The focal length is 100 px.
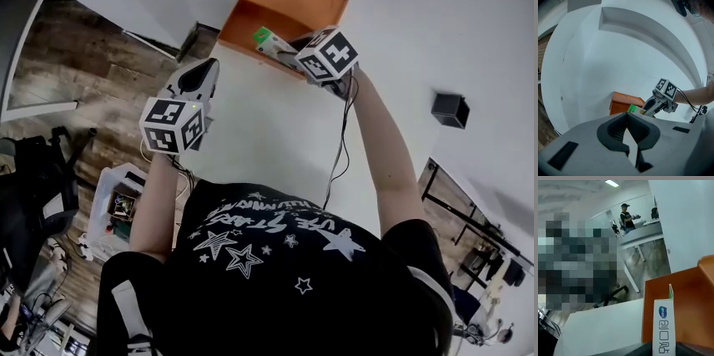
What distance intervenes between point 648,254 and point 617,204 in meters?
4.432

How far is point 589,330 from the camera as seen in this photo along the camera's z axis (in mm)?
266

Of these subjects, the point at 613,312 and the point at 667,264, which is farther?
the point at 667,264

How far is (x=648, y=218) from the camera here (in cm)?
543.5

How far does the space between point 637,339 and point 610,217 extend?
699.4 cm

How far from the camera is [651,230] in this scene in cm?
137.7

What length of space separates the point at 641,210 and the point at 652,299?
611.3 centimetres

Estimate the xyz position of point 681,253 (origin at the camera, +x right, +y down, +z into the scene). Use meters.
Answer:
(0.295, -0.090, 0.495)

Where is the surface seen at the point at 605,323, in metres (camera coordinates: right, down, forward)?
(-0.067, 0.151, 0.262)

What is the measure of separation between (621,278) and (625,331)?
84.14 inches

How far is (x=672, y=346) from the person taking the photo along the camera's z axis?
7.0 cm

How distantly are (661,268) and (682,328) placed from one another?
2.030m

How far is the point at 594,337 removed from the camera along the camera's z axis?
0.771 feet

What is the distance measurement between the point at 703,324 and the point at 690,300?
0.201 ft

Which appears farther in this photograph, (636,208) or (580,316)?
(636,208)

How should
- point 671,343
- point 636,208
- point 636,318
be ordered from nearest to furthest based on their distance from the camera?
point 671,343, point 636,318, point 636,208

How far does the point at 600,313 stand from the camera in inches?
12.13

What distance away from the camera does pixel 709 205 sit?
29.4 cm

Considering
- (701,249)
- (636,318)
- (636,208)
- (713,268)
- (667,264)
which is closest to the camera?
(713,268)

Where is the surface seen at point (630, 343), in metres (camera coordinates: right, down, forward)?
(0.000, 0.158, 0.176)

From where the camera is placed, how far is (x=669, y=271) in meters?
1.828

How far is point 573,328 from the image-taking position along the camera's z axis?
305 mm
